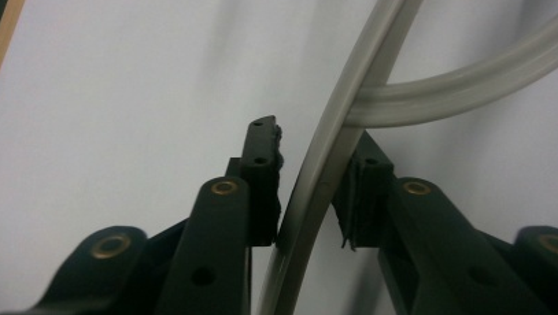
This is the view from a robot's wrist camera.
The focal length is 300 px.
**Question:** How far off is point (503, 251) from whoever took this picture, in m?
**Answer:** About 0.064 m.

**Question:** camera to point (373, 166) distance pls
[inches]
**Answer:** Roughly 3.1 in from the viewpoint.

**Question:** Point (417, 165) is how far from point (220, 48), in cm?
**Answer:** Roughly 11.5 cm in a straight line.

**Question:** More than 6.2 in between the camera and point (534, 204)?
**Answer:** No.

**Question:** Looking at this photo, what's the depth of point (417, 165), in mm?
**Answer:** Depth: 109 mm.

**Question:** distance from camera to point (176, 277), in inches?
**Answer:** Looks like 2.1 in.

